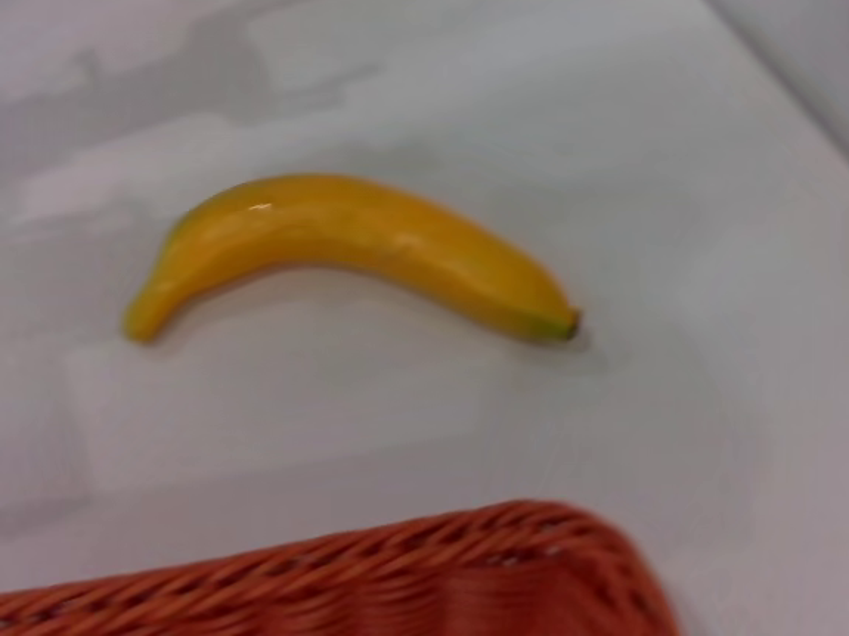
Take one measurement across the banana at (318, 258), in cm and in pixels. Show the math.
Actual size ≈ 15.5 cm
Edges: (157, 258), (533, 258)
Apparent size = 533 − 157 = 376 px
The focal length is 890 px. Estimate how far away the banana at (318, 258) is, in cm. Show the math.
Distance = focal length × actual size / apparent size = 890 × 15.5 / 376 = 36.7 cm
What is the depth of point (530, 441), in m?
0.356
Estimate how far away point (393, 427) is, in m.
0.358
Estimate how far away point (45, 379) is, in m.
0.367
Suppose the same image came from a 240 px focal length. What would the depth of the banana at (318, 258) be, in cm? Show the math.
Distance = focal length × actual size / apparent size = 240 × 15.5 / 376 = 9.9 cm
